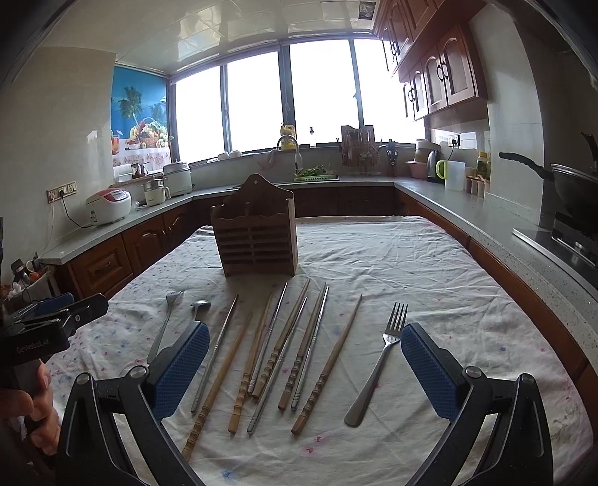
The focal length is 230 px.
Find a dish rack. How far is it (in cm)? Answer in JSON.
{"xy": [254, 227], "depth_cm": 39.1}
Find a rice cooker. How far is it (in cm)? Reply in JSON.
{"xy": [177, 174], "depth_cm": 168.8}
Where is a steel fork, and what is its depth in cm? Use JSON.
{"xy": [391, 335], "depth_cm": 25.5}
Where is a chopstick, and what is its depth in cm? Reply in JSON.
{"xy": [306, 412], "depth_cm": 17.2}
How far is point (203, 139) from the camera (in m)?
2.064
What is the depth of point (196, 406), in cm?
17.6
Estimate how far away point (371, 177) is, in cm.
150.8
